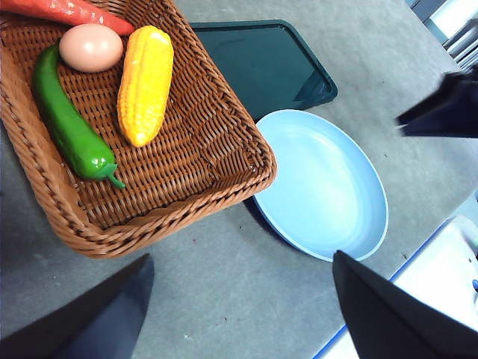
(1) In a top-bottom mirrored copy of this photo, which side shows the green pepper at (71, 123), left or right?
Solution: left
(2) From the camera's perspective, should a hand pushing the corn at (146, 83) sideways away from the gripper start on its left or right side?
Solution: right
(3) Where would you grab the green pepper at (71, 123), its right or left side, to pull it out toward the nearest side edge of the image?
Solution: left
